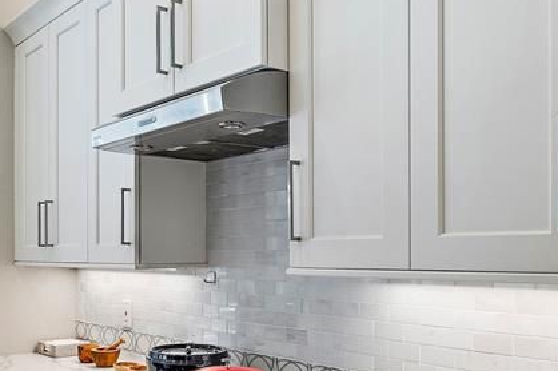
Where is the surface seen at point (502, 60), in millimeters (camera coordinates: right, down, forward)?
(414, -231, 1343)

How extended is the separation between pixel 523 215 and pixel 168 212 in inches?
56.5

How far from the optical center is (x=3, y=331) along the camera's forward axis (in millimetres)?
3029

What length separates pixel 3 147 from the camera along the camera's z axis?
314cm

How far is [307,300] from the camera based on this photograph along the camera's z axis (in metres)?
2.14

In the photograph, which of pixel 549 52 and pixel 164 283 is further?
pixel 164 283

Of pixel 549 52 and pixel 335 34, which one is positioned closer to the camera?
pixel 549 52

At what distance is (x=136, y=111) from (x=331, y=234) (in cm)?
86

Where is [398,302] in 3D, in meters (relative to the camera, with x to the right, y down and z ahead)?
(0.32, 0.32, 1.87)

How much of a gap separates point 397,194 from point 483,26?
1.23ft

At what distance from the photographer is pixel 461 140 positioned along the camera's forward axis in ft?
4.57

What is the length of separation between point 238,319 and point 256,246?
0.28 m

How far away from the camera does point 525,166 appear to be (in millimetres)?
1295

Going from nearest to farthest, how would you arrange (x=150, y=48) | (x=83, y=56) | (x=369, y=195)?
(x=369, y=195)
(x=150, y=48)
(x=83, y=56)

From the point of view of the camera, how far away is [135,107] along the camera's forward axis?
2147mm

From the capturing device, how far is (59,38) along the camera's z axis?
111 inches

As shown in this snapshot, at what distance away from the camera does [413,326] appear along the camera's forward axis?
1834mm

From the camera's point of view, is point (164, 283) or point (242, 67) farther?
point (164, 283)

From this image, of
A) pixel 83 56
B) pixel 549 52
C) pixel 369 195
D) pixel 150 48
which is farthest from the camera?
pixel 83 56

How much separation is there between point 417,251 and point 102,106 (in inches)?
54.7

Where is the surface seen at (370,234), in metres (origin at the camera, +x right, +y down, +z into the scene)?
(0.20, 0.11, 1.55)

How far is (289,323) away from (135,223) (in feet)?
2.11

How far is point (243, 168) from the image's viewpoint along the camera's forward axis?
242 cm
